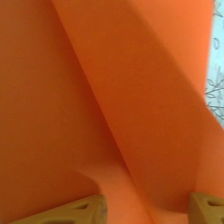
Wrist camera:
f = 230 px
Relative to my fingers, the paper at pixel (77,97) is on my left.
